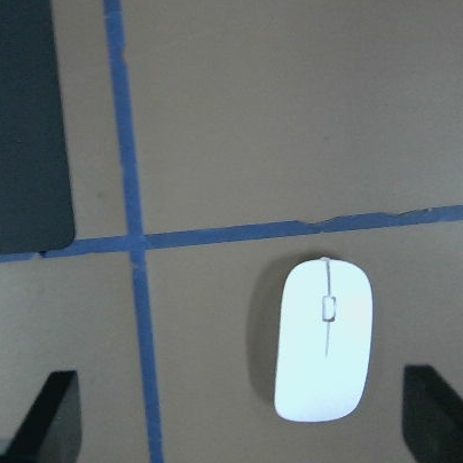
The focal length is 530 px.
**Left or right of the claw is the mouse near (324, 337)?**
Right

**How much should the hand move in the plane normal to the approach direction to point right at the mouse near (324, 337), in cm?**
Right 6.6 cm and down 5.3 cm

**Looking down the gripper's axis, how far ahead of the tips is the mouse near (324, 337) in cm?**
Roughly 16.5 cm

